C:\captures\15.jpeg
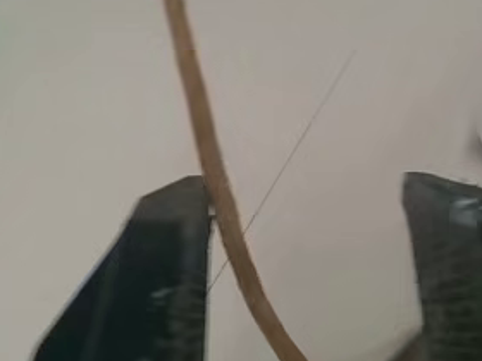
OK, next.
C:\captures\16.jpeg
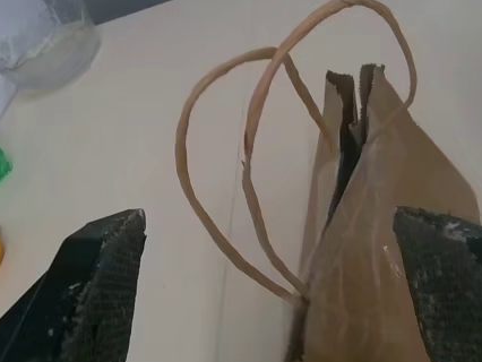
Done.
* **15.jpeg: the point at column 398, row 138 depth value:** 362mm
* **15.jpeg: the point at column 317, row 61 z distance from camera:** 432mm
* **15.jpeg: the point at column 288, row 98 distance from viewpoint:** 407mm
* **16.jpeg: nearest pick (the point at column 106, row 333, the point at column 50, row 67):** the point at column 106, row 333
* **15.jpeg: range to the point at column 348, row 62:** 424mm
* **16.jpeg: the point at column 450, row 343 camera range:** 78mm
